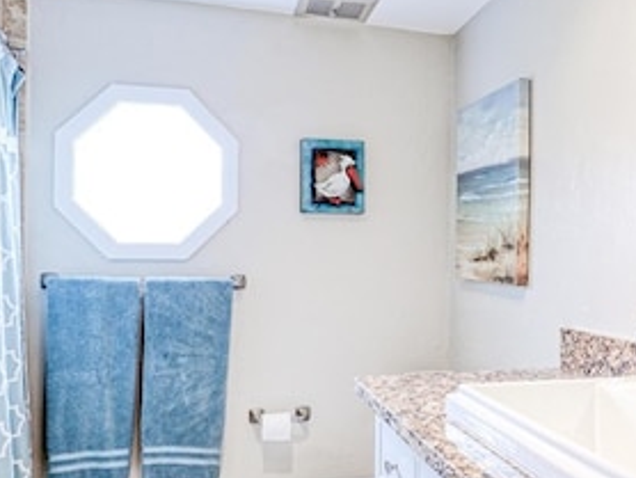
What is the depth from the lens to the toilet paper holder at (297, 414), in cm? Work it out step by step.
Edges: (247, 416), (311, 414)
Real span across the view ≈ 23.9 cm
Span in the image = √((311 - 247)² + (416 - 414)²) = 64 px
Focal length ≈ 650 px
Distance = focal length · real span / span in the image = 650 · 23.9 / 64 = 242.7 cm
